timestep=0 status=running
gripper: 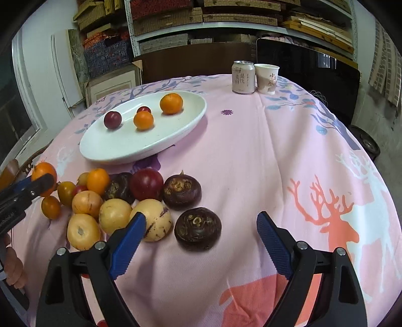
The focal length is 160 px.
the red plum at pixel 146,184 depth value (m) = 0.151
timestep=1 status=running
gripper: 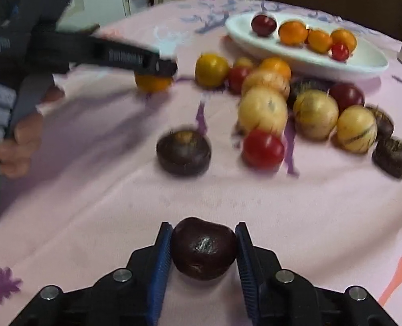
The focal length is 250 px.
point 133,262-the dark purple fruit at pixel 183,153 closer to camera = point 133,262
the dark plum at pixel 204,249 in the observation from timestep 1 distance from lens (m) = 0.104
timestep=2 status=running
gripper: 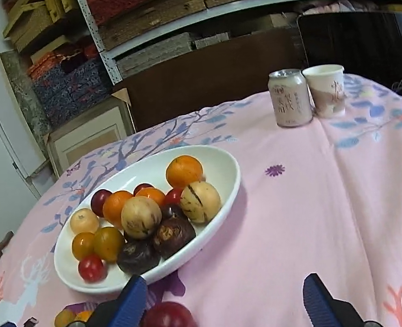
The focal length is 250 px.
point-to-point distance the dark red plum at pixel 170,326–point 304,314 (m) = 0.095
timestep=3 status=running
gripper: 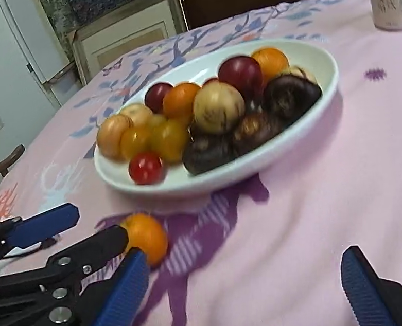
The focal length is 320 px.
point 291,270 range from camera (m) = 0.173
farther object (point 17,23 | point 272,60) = point 17,23
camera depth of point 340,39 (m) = 0.373
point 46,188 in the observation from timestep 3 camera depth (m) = 0.386
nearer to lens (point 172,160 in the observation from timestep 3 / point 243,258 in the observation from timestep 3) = point 243,258 in the observation from timestep 3
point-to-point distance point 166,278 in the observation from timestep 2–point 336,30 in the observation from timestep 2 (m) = 1.079
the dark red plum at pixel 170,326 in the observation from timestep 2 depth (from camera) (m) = 0.141
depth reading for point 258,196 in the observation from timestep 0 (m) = 0.161
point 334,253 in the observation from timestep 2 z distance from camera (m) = 0.174
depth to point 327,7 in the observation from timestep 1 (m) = 0.915
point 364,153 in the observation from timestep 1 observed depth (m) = 0.188
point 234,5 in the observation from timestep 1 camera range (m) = 0.541
